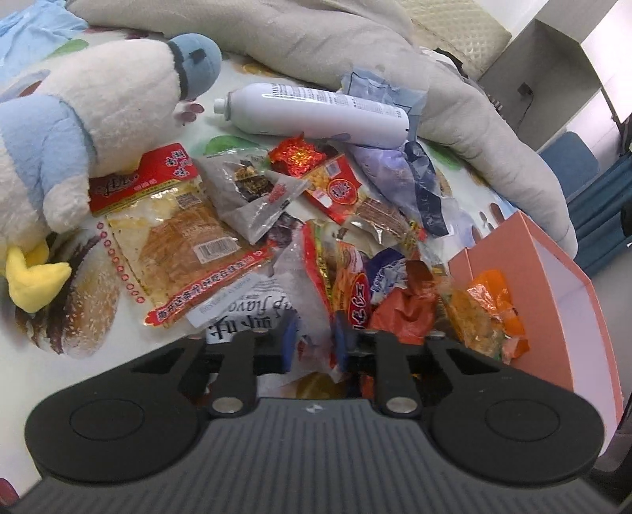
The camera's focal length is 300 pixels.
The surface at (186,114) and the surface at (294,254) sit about 229 mm from each other.
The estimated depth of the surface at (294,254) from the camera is 171 mm.
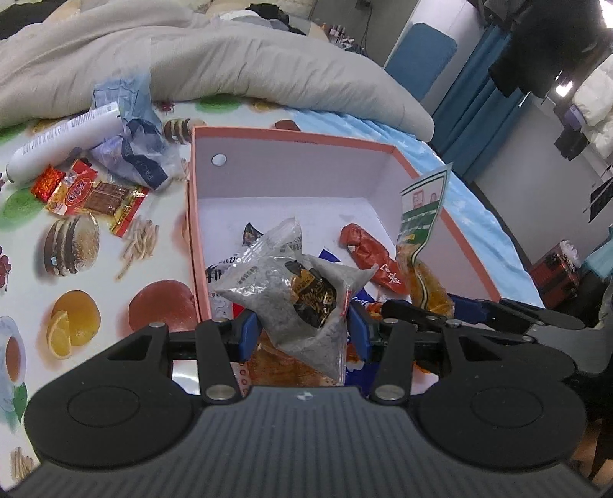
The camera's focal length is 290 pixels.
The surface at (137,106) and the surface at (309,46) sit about 575 mm from each other.
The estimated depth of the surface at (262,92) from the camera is 580 mm.
